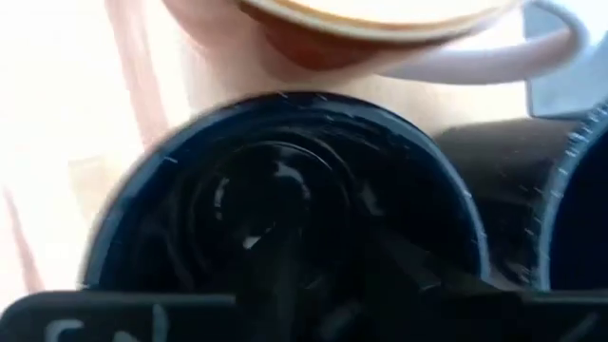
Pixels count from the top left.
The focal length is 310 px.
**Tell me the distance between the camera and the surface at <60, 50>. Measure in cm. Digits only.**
26.3

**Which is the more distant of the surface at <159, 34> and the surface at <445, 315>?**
surface at <159, 34>

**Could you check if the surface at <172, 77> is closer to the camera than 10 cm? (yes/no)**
no

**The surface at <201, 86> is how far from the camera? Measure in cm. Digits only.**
29.2

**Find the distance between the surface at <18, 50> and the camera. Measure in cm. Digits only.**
25.7

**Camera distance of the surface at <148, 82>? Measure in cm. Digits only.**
28.1

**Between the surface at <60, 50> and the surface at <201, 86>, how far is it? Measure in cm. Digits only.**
12.0

